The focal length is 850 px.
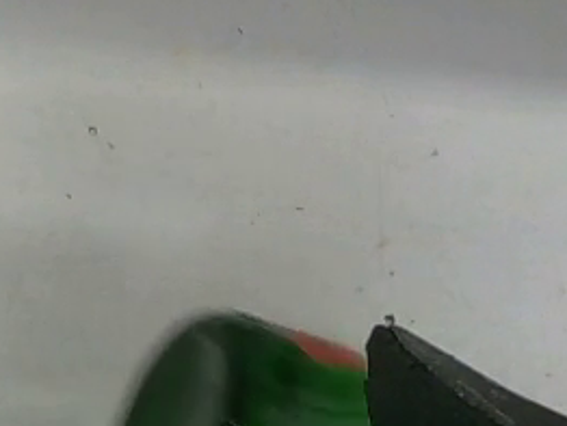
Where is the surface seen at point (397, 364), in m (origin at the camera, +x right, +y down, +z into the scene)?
(0.017, 0.024, 0.135)

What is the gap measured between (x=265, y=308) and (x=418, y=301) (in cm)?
5.6

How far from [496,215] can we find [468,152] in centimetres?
2.4

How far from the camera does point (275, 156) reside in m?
0.283

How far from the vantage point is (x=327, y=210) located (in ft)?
0.939

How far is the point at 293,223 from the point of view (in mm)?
280

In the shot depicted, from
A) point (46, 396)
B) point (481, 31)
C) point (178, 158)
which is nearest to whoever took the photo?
point (46, 396)

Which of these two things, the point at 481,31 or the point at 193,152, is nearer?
the point at 193,152

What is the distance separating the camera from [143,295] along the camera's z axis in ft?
0.828

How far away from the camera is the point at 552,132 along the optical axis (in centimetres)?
33.5

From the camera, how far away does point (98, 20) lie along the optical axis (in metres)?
0.268

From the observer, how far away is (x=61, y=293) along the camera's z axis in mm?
242

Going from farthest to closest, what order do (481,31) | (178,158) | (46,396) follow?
(481,31), (178,158), (46,396)

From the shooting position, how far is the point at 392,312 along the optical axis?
287 mm

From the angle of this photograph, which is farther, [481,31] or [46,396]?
[481,31]

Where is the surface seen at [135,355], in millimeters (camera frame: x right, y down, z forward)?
(-44, 42, 247)

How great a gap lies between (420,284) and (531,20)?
12.1 centimetres

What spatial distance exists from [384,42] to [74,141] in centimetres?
12.1

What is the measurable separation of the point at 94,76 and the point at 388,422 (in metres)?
0.164

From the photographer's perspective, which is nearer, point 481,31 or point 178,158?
point 178,158

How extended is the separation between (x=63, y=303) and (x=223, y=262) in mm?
53

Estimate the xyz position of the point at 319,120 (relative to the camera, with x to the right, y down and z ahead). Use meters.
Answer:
(0.011, -0.031, 0.294)

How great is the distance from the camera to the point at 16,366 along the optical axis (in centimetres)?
23.1
